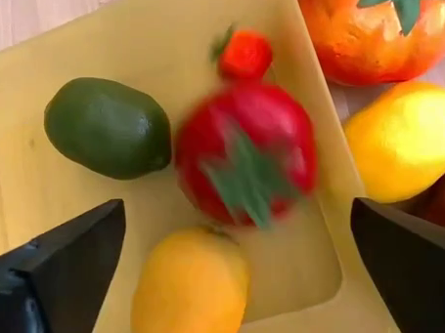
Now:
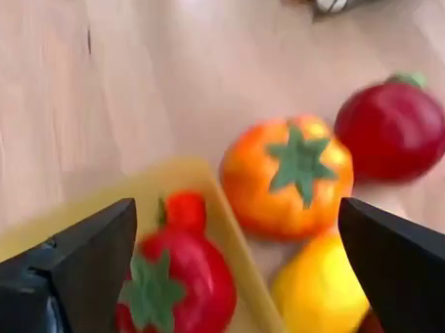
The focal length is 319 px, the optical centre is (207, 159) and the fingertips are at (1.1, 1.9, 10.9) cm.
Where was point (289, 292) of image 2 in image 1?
[357, 138]
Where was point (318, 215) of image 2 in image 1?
[417, 47]
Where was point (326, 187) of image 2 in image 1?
[438, 8]
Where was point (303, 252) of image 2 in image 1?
[383, 99]
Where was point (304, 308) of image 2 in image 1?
[375, 156]
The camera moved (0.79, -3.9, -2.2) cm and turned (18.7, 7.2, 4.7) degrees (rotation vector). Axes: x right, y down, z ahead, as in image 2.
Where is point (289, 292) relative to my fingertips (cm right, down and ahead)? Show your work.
Match in image 1: (357, 138)
Lens distortion: small
Without the rotation = (357, 138) rotated by (-18.7, -7.2, -4.7) degrees = (316, 232)
Shift in y = 232 − 292 = -60 px
Pixels from centre = 232 − 159 = 73 px
Depth = (focal length × move down − pixels from centre × move ahead) ÷ shift = (319 × (-3.9) − 73 × (-2.2)) ÷ (-60) = (-1244.1 − (-160.6)) ÷ (-60) = -1083.5 ÷ (-60) = 18.1 cm
Right of the camera = (x − centre x) × depth ÷ focal length = (289 − 207) × 18.1 ÷ 319 = 4.7 cm
Down from the camera = (y − centre y) × depth ÷ focal length = (292 − 159) × 18.1 ÷ 319 = 7.5 cm
From the fingertips = (right, down, depth) − fingertips = (4.7, 7.5, 18.1) − (1.1, 1.9, 10.9) = (3.6, 5.6, 7.2) cm
Would closing now pinch that exact spot? no
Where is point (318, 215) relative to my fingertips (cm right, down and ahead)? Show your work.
Match in image 1: (417, 47)
Lens distortion: small
Without the rotation = (417, 47) rotated by (-18.7, -7.2, -4.7) degrees = (349, 146)
Shift in y = 146 − 215 = -69 px
Pixels from centre = 146 − 159 = -13 px
Depth = (focal length × move down − pixels from centre × move ahead) ÷ shift = (319 × (-3.9) − (-13) × (-2.2)) ÷ (-69) = (-1244.1 − 28.6) ÷ (-69) = -1272.7 ÷ (-69) = 18.4 cm
Right of the camera = (x − centre x) × depth ÷ focal length = (318 − 207) × 18.4 ÷ 319 = 6.4 cm
Down from the camera = (y − centre y) × depth ÷ focal length = (215 − 159) × 18.4 ÷ 319 = 3.2 cm
From the fingertips = (right, down, depth) − fingertips = (6.4, 3.2, 18.4) − (1.1, 1.9, 10.9) = (5.3, 1.3, 7.5) cm
Would closing now pinch that exact spot? no
